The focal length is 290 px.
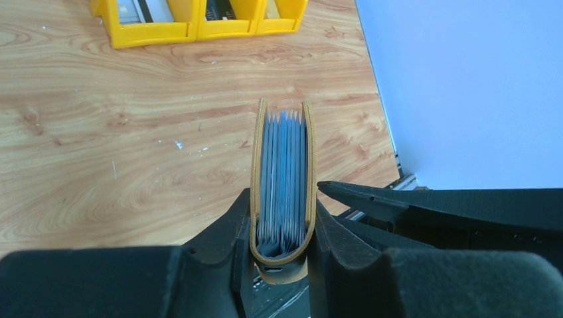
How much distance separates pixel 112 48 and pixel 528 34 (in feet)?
2.792

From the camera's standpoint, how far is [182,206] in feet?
1.368

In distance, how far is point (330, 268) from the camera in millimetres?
65

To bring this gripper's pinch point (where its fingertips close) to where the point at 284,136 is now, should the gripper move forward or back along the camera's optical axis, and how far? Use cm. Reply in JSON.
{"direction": "back", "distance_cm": 3.2}

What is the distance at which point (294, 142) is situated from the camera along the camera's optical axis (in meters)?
0.116

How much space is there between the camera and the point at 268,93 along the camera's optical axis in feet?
1.831

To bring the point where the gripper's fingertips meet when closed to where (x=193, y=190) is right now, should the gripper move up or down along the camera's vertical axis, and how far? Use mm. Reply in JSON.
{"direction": "down", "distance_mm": 24}

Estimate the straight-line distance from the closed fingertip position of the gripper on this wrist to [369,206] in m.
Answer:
0.050

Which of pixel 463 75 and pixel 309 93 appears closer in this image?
pixel 309 93

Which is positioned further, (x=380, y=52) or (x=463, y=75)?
(x=380, y=52)

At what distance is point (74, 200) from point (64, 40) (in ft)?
0.645

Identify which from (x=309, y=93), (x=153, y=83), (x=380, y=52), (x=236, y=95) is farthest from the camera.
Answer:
(x=380, y=52)

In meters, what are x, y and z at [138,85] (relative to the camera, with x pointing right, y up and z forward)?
(-0.208, 0.108, 0.399)

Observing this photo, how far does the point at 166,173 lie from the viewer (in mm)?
409

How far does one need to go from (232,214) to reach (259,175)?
0.018 m

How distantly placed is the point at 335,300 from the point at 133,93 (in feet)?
1.377

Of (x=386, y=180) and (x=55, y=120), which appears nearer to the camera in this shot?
(x=55, y=120)

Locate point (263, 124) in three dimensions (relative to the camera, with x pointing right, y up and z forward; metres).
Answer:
(-0.010, 0.016, 0.119)

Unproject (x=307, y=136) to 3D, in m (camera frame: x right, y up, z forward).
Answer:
(0.009, 0.010, 0.117)

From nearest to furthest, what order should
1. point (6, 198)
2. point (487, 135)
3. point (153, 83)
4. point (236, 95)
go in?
point (6, 198), point (153, 83), point (236, 95), point (487, 135)

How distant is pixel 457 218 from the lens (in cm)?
14.4

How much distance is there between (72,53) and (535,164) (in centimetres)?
96.7

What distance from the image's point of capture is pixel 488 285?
32 mm

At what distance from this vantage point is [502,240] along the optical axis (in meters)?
0.147

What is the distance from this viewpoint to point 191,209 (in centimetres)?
42.5

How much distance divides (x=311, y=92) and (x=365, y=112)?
0.692ft

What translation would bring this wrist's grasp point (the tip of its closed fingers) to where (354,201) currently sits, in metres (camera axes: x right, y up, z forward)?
(0.039, -0.004, 0.015)
